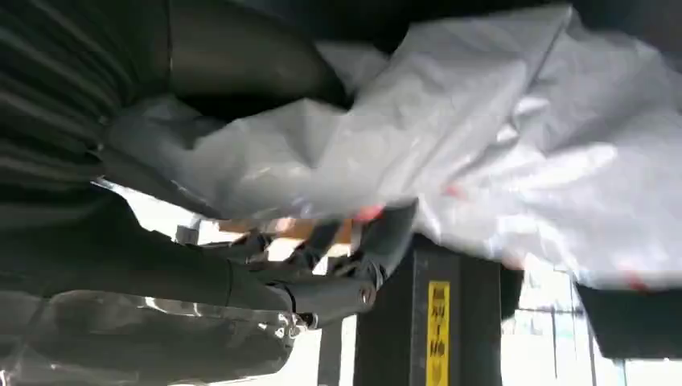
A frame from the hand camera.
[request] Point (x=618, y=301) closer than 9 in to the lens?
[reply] No
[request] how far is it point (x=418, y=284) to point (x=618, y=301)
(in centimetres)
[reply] Estimated: 32.2 cm.
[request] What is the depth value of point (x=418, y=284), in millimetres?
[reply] Estimated at 332 mm.
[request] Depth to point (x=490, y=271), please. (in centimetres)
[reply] I'd estimate 34.7 cm.
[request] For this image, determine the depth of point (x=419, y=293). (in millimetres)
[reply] I'd say 331 mm.
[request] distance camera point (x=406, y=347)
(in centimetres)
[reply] Depth: 31.9 cm.
